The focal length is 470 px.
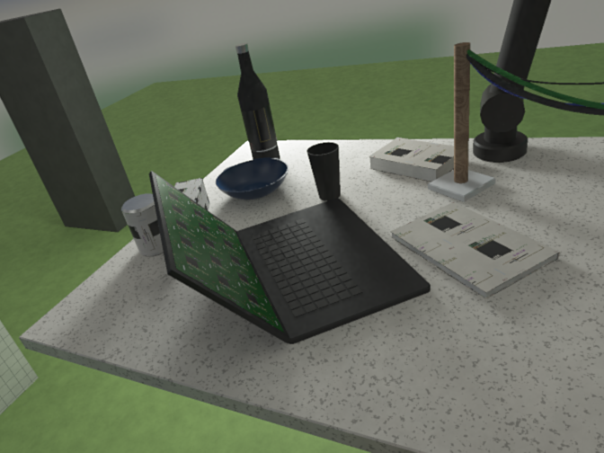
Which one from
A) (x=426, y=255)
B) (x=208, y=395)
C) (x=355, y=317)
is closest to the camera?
(x=208, y=395)

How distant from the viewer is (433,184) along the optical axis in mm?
957

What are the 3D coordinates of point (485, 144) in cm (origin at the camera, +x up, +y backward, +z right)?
(17.8, -102.9, 39.7)

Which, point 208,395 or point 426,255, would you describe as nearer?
point 208,395

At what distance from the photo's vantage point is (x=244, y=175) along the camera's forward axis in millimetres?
1149

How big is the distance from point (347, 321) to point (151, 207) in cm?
44.6

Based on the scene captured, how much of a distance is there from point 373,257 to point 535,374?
0.299 metres

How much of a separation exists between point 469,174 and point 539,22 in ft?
0.988

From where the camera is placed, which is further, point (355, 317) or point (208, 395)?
point (355, 317)

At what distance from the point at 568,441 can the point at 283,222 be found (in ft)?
1.930

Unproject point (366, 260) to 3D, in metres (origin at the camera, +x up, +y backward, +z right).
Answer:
(-0.056, -0.784, 0.107)

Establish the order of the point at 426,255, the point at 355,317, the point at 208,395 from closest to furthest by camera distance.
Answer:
the point at 208,395
the point at 355,317
the point at 426,255

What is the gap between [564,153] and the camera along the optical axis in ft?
3.310

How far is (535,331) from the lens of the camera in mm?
617

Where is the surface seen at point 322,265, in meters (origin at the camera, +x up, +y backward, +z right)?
(-0.066, -0.789, 0.034)

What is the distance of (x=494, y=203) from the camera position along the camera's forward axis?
2.915ft

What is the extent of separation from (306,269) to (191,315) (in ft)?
0.673

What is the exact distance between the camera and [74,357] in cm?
72.9

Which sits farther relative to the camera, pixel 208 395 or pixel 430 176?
pixel 430 176

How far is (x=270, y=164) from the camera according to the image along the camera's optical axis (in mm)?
1145

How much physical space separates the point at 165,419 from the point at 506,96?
1.476 meters

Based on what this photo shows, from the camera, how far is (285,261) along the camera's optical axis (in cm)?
81.8

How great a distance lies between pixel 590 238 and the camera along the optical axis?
0.757m
